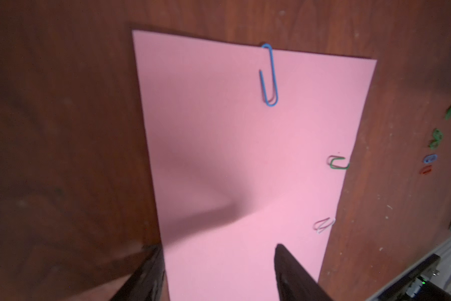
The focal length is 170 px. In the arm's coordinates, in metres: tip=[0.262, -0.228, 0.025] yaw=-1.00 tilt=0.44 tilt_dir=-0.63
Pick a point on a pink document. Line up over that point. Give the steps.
Pink document: pixel (246, 182)
Going straight down, the gripper lands at: (212, 234)
Error right in the picture ≈ 0.023 m
Error up in the picture ≈ 0.030 m
Picture right, in the arm's axes = (cos(yaw), sin(yaw)) = (cos(-1.00), sin(-1.00)) = (0.540, -0.841)
Picture up, in the arm's axes = (-sin(yaw), cos(yaw)) = (0.841, 0.540)
Move = error right × picture right + error up × picture up = 0.023 × (0.540, -0.841) + 0.030 × (0.841, 0.540) = (0.038, -0.003) m
Target = tip + move = (0.262, -0.228) + (0.038, -0.003) = (0.300, -0.231) m
Distance to move = √(0.038² + (-0.003)²) = 0.038 m
Lined up before the move (within 0.02 m)? 0.038 ≥ 0.02, so no
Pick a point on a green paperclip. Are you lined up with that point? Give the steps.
Green paperclip: pixel (338, 158)
Going straight down, the gripper lands at: (212, 234)
Error right in the picture ≈ 0.106 m
Error up in the picture ≈ 0.033 m
Picture right, in the arm's axes = (cos(yaw), sin(yaw)) = (cos(-1.00), sin(-1.00)) = (0.540, -0.841)
Picture up, in the arm's axes = (-sin(yaw), cos(yaw)) = (0.841, 0.540)
Move = error right × picture right + error up × picture up = 0.106 × (0.540, -0.841) + 0.033 × (0.841, 0.540) = (0.085, -0.071) m
Target = tip + move = (0.262, -0.228) + (0.085, -0.071) = (0.347, -0.299) m
Distance to move = √(0.085² + (-0.071)²) = 0.111 m
Lined up (within 0.02 m)? 0.111 ≥ 0.02, so no
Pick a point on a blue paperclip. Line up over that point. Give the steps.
Blue paperclip: pixel (266, 45)
Going straight down, the gripper lands at: (212, 234)
Error right in the picture ≈ 0.030 m
Error up in the picture ≈ 0.100 m
Picture right, in the arm's axes = (cos(yaw), sin(yaw)) = (cos(-1.00), sin(-1.00)) = (0.540, -0.841)
Picture up, in the arm's axes = (-sin(yaw), cos(yaw)) = (0.841, 0.540)
Move = error right × picture right + error up × picture up = 0.030 × (0.540, -0.841) + 0.100 × (0.841, 0.540) = (0.100, 0.029) m
Target = tip + move = (0.262, -0.228) + (0.100, 0.029) = (0.362, -0.199) m
Distance to move = √(0.100² + 0.029²) = 0.104 m
Lined up before the move (within 0.02 m)? 0.104 ≥ 0.02, so no
